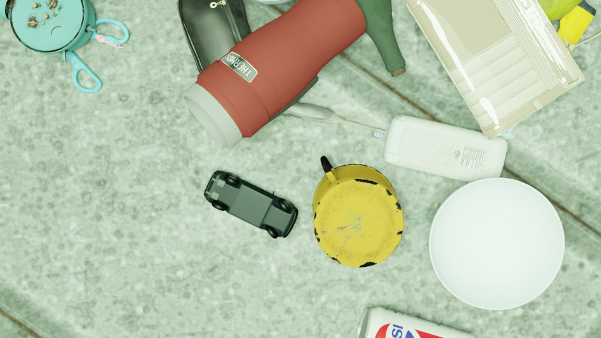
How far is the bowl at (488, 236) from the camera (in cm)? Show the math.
Edges: (428, 243), (564, 243)
True span ≈ 15.4 cm
Span in the image = 564 - 428 = 136 px
Focal length ≈ 580 px
Depth = focal length · true span / span in the image = 580 · 15.4 / 136 = 65.7 cm
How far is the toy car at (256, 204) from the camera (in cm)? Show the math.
Edges: (207, 183), (293, 227)
True span ≈ 11.3 cm
Span in the image = √((293 - 207)² + (227 - 183)²) = 97 px
Depth = focal length · true span / span in the image = 580 · 11.3 / 97 = 67.6 cm
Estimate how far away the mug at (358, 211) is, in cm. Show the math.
Edges: (358, 164), (358, 267)
True span ≈ 11.6 cm
Span in the image = 267 - 164 = 103 px
Depth = focal length · true span / span in the image = 580 · 11.6 / 103 = 65.3 cm
